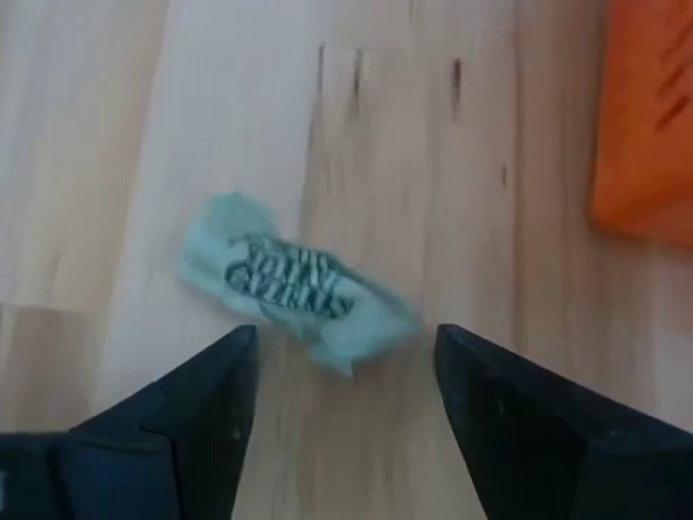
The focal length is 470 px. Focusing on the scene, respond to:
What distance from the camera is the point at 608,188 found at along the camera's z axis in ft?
0.362

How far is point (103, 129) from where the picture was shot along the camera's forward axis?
118mm

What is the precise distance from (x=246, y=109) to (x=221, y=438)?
3.32 inches

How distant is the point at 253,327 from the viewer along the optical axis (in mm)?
104

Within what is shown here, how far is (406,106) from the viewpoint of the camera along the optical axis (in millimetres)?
126

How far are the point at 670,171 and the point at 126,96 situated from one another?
12.3 cm

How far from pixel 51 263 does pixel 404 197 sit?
0.090 m

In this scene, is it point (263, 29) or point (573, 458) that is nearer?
point (573, 458)

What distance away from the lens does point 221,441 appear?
0.074m

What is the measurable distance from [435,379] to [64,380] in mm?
87

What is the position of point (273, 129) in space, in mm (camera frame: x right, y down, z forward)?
(-19, -34, 121)

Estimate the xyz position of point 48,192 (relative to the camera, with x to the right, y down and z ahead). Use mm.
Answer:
(-76, -17, 113)

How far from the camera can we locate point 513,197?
4.81 inches

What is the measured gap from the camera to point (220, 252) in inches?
4.17

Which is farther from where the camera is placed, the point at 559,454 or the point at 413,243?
the point at 413,243

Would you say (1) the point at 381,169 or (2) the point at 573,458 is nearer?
(2) the point at 573,458

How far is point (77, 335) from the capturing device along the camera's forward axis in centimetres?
10.7

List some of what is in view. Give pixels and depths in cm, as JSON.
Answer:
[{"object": "orange bin", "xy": [689, 130], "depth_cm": 8.1}, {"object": "pale green Stevia sachet", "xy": [293, 301], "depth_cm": 10.3}]
